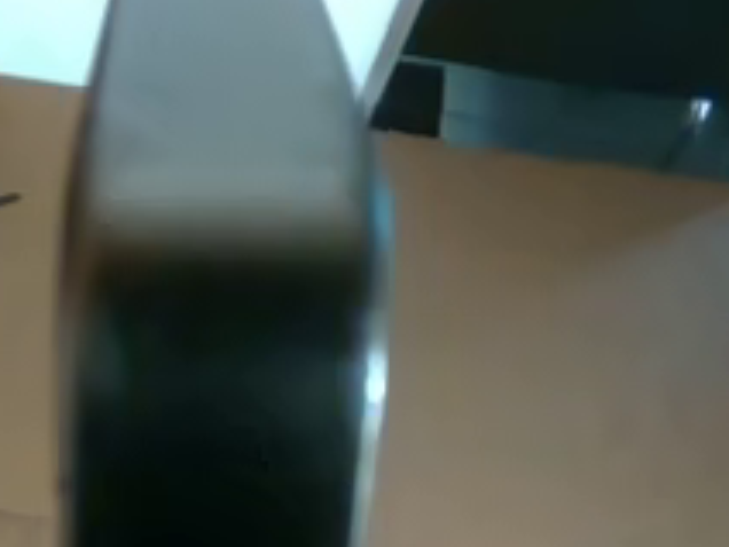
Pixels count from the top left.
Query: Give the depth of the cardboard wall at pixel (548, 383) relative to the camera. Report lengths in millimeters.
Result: 1080
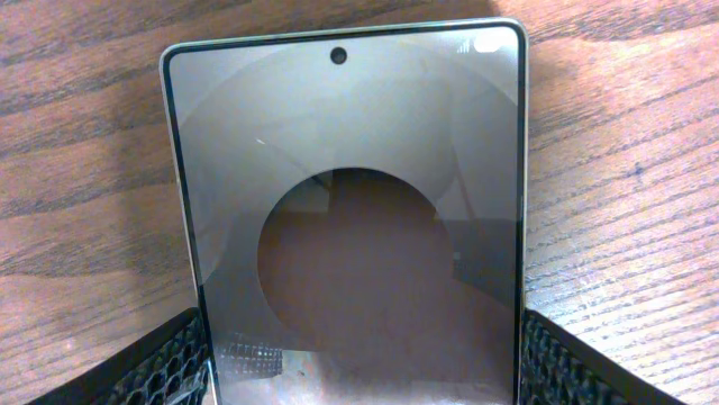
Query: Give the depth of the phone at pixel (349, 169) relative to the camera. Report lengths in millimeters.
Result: 81
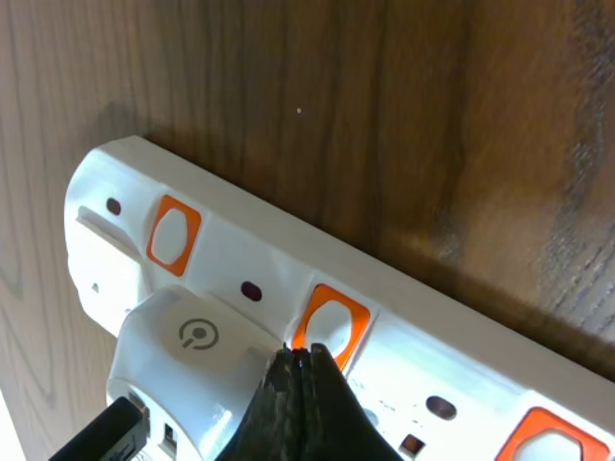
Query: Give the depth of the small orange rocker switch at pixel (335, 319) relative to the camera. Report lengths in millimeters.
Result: 107
